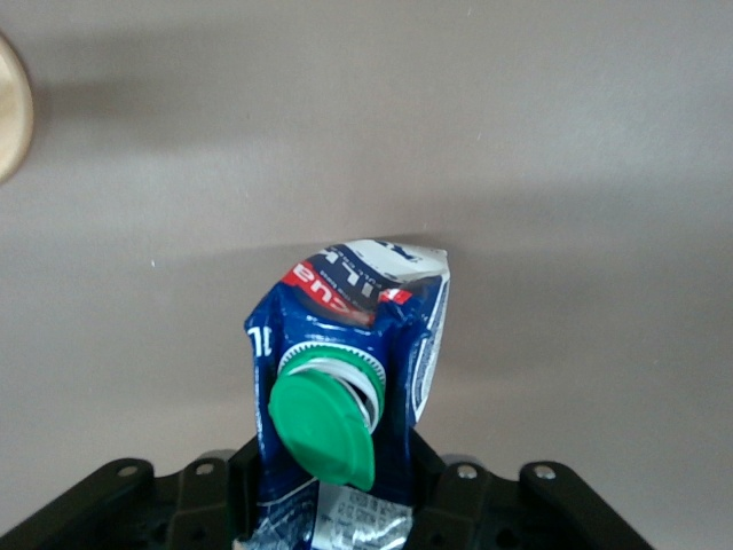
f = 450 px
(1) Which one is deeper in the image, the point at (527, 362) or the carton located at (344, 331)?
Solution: the point at (527, 362)
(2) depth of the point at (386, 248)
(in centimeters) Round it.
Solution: 18 cm
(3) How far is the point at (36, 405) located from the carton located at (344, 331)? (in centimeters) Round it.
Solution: 35 cm
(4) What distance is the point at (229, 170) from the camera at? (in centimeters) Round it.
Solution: 31 cm
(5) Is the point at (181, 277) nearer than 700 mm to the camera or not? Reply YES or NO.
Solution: YES
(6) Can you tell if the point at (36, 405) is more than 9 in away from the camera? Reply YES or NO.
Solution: YES
